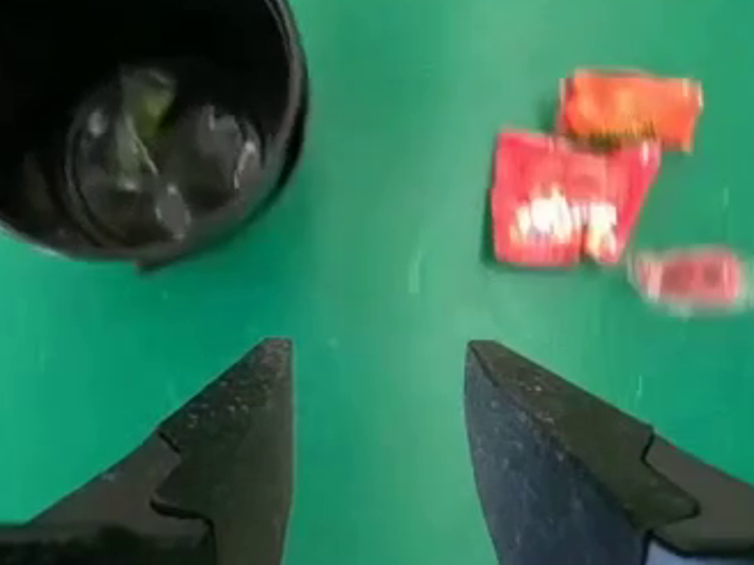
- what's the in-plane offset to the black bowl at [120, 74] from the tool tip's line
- Left 11.2 centimetres / up 0.5 centimetres.
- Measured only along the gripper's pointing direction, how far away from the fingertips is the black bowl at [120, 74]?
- 29.6 centimetres.
